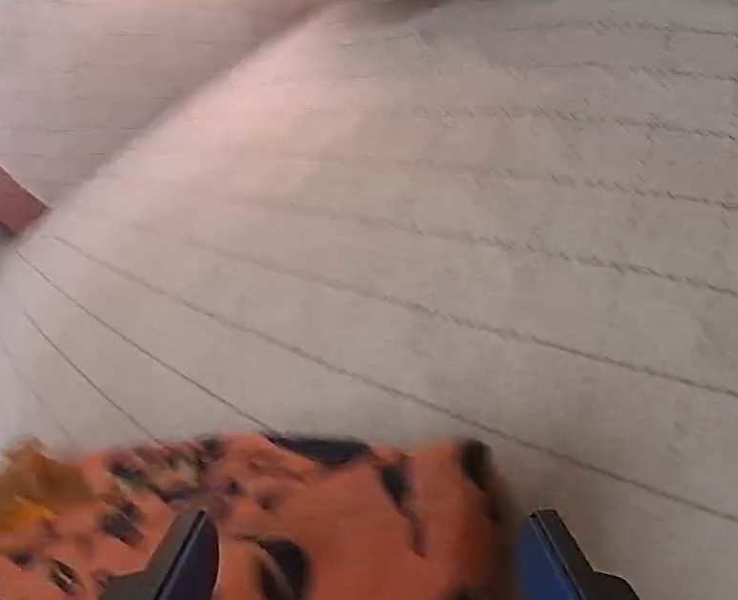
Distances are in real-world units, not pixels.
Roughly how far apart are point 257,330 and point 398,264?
0.226ft

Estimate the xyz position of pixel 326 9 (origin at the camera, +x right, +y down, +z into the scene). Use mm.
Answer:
(-32, -225, 419)

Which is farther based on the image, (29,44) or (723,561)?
(29,44)

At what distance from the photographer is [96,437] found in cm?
27.5

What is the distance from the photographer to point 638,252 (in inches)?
6.78

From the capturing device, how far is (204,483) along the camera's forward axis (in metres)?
0.194

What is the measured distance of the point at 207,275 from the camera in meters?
0.294

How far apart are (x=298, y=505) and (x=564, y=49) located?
0.724 ft

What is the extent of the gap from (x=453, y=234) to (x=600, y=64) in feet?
0.339

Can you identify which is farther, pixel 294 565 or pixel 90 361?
pixel 90 361

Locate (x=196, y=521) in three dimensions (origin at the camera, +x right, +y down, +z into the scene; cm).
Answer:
(-3.3, 4.1, 10.3)

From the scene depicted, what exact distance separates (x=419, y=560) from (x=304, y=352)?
11.4 centimetres

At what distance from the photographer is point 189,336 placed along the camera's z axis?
0.275 meters

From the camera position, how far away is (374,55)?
33.1 centimetres

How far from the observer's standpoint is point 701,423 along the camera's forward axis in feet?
0.442

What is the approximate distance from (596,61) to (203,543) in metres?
0.236

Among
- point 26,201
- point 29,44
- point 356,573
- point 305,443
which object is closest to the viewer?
point 356,573

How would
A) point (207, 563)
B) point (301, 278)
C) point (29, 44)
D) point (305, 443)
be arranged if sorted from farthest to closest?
point (29, 44) → point (301, 278) → point (305, 443) → point (207, 563)

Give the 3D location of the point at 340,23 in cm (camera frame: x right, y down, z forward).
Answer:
(-2.0, -19.5, 38.6)

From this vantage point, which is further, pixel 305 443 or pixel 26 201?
pixel 26 201

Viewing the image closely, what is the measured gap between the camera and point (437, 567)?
0.401ft

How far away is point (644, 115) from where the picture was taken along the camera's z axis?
0.657ft

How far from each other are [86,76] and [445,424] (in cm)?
50.5
